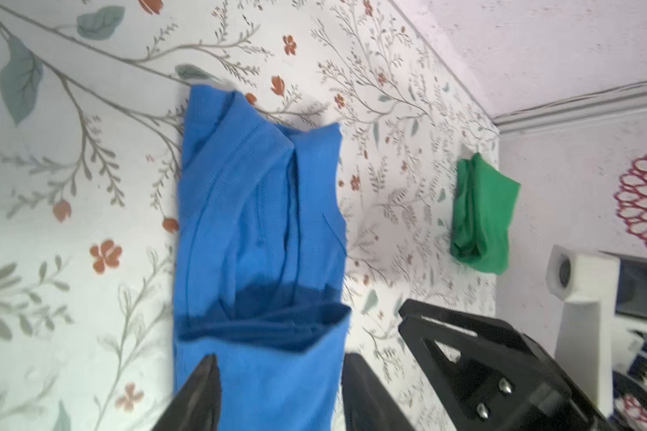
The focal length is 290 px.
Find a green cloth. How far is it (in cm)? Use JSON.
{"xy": [485, 190], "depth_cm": 45.8}
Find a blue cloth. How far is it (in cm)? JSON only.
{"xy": [261, 312], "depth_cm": 20.9}
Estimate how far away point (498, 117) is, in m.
0.661
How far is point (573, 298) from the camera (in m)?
0.161
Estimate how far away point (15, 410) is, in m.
0.135
